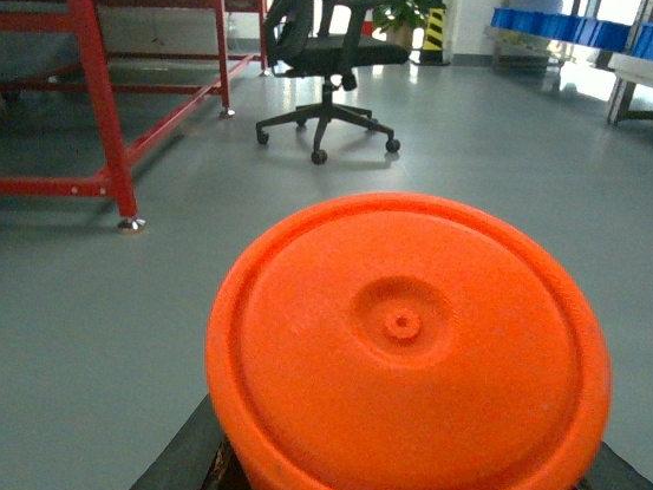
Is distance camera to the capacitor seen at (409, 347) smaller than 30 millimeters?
No.
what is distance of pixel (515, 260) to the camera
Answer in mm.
66
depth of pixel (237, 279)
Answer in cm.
6.6
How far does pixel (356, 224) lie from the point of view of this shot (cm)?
6.8
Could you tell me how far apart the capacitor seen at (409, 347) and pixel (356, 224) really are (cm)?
1.9
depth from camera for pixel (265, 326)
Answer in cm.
6.4
